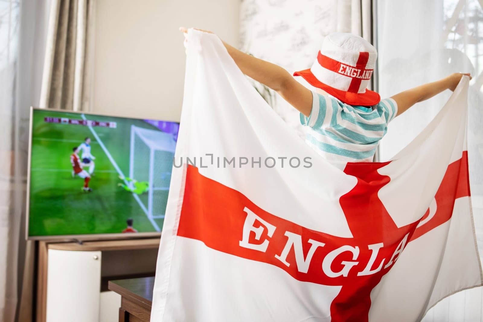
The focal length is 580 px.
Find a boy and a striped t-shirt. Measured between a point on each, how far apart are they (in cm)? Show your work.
Boy: at (339, 97), depth: about 184.3 cm
Striped t-shirt: at (347, 128), depth: about 181.5 cm
Offset across the image: about 10.3 cm
Depth offset = 184.3 - 181.5 = 2.8 cm
Straight-line distance = sqrt(offset across the image^2 + depth offset^2) = sqrt(10.3^2 + 2.8^2) = 10.7 cm
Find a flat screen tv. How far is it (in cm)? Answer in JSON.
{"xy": [97, 174], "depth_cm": 343.5}
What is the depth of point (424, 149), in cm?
208.2
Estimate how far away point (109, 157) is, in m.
3.485
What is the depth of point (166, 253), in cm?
160.5
